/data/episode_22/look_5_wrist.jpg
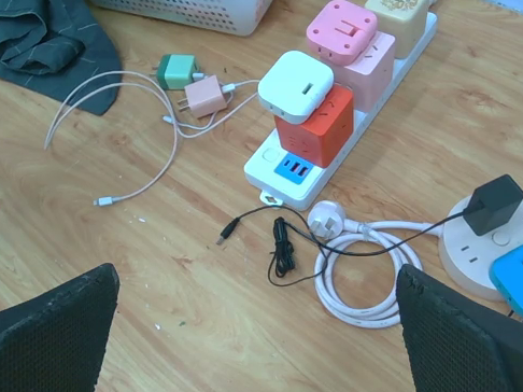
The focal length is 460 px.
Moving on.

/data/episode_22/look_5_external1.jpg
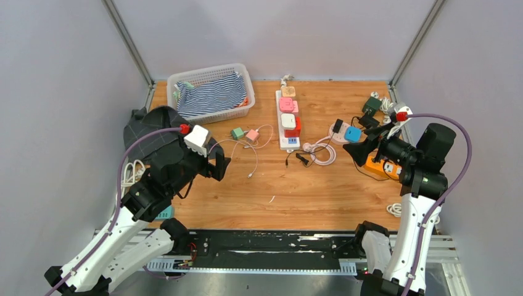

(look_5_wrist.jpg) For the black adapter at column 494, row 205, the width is fifty-five millimetres.
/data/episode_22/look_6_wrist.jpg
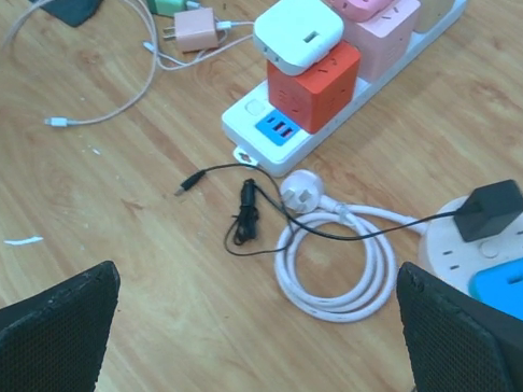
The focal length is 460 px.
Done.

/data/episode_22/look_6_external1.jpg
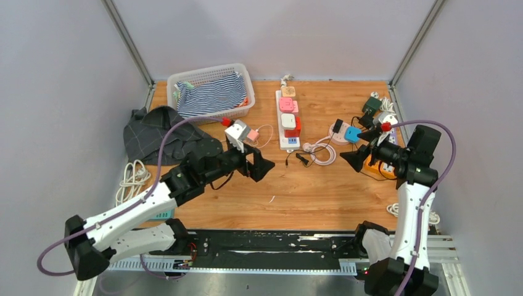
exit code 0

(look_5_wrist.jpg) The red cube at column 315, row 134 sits four hundred thirty-three millimetres from the camera.
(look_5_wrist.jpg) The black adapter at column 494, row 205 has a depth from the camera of three hundred eighty-four millimetres.
